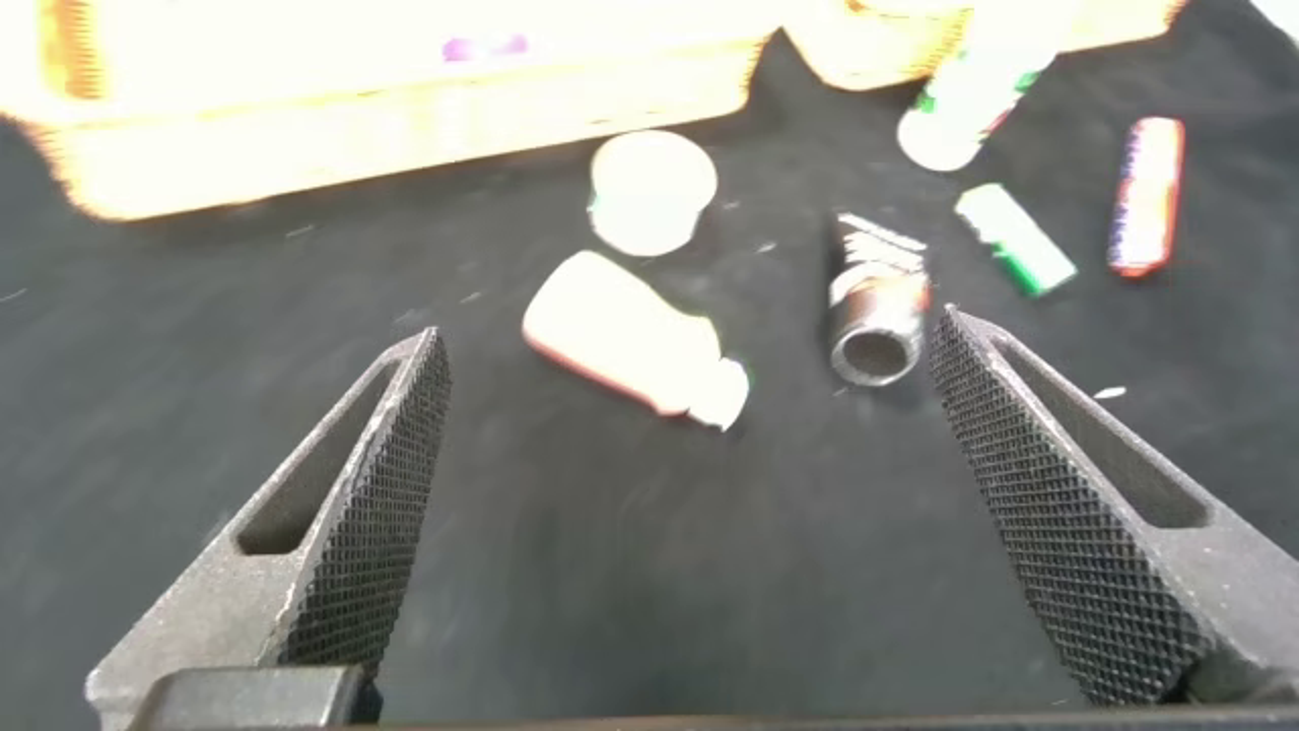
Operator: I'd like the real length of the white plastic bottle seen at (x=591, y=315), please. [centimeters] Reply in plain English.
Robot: The maximum extent of the white plastic bottle seen at (x=591, y=315) is roughly 11.5 cm.
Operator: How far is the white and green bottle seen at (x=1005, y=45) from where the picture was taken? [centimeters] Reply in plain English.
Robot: In camera coordinates, the white and green bottle seen at (x=1005, y=45) has a depth of 38.7 cm.
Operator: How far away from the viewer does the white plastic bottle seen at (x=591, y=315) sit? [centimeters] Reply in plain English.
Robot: The distance between the lens and the white plastic bottle seen at (x=591, y=315) is 32.0 cm.
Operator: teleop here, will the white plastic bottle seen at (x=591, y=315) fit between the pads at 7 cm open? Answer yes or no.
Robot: Yes.
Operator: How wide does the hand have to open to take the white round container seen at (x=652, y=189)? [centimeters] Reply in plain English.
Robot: The estimated width of the white round container seen at (x=652, y=189) is 6.8 cm.
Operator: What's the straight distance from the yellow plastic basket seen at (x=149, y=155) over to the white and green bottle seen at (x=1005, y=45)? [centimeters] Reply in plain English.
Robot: A string stretched from the yellow plastic basket seen at (x=149, y=155) to the white and green bottle seen at (x=1005, y=45) would measure 46.5 cm.
